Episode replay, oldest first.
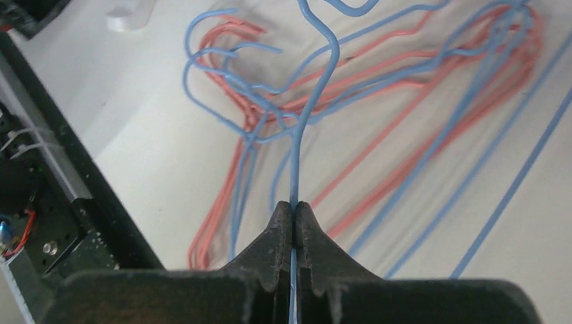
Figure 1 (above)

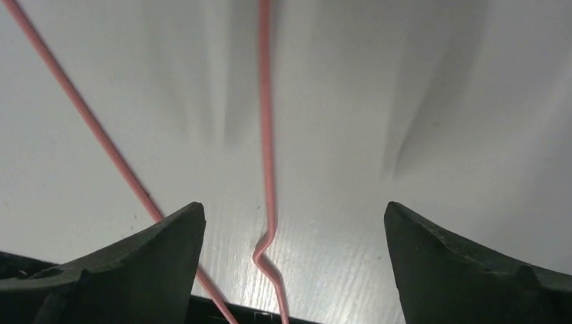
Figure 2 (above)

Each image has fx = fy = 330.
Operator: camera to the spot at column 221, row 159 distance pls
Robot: 17.1 cm.
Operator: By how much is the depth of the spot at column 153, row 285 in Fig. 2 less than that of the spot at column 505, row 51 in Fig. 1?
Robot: 15.4 cm.
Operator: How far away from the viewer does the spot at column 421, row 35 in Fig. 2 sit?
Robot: 13.3 cm.
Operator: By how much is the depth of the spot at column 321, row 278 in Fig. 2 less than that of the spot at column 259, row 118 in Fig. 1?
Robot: 12.0 cm.
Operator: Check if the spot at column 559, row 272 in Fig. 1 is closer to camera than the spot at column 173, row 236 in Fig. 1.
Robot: Yes.
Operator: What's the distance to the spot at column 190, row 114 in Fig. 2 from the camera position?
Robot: 16.4 cm.
